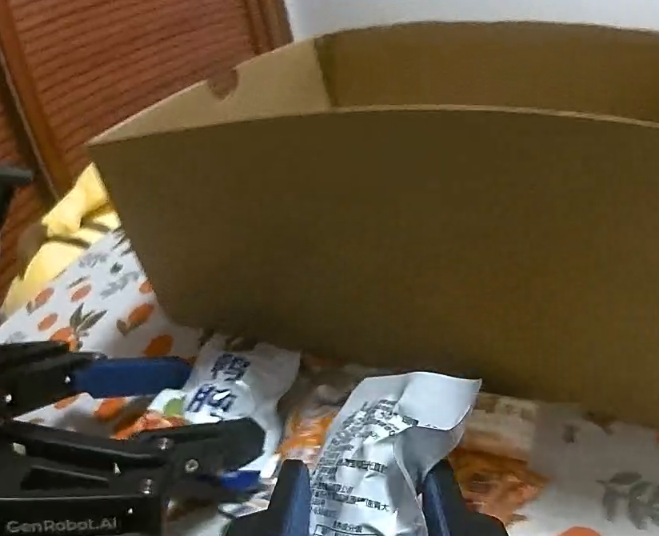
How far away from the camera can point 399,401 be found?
0.374 feet

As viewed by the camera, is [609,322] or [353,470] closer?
[353,470]

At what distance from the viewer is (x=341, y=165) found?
0.161m

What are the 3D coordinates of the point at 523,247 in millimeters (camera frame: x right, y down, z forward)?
(60, -8, 146)

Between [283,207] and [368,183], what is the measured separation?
0.040m

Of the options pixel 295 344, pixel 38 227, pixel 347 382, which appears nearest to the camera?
pixel 347 382

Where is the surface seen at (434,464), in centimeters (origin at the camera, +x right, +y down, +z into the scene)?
(2.4, 4.4, 10.3)

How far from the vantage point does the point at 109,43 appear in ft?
2.752

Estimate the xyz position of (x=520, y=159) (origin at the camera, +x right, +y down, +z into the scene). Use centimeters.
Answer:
(5.2, -3.2, 12.9)

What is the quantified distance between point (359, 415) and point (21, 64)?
2.896 feet

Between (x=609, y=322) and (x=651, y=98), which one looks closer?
(x=609, y=322)

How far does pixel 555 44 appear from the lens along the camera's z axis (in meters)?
0.294

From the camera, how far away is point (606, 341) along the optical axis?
149mm

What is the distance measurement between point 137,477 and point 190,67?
3.551ft

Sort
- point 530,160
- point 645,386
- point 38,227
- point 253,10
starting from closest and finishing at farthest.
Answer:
point 530,160, point 645,386, point 38,227, point 253,10

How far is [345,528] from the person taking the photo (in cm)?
9.3

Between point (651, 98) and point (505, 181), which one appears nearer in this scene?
point (505, 181)

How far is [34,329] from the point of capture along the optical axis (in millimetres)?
337

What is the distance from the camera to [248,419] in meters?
0.184

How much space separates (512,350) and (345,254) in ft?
0.239

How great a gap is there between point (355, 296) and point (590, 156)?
11.0 cm

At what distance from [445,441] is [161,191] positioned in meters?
0.171

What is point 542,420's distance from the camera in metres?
0.177
